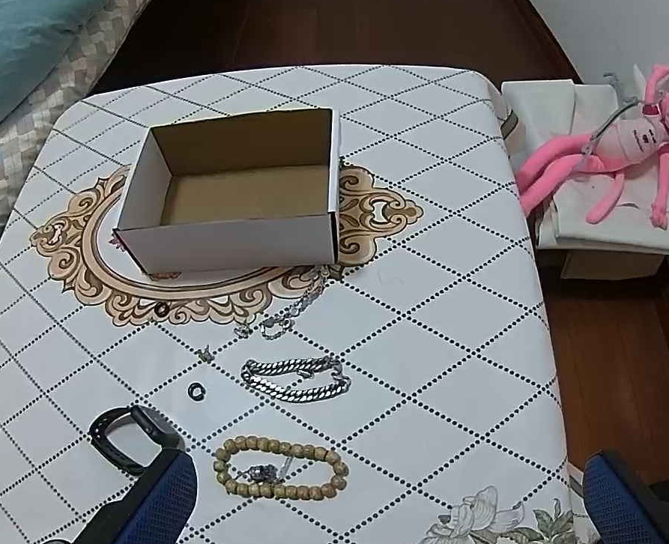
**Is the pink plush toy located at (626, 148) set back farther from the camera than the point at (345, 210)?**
Yes

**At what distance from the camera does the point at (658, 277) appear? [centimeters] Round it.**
Approx. 80 cm

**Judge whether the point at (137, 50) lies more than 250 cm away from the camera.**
No

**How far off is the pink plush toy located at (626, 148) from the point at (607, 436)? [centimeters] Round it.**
Approx. 54 cm

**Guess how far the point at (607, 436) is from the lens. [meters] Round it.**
Approx. 0.69 m

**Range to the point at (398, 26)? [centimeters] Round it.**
Approx. 135 cm

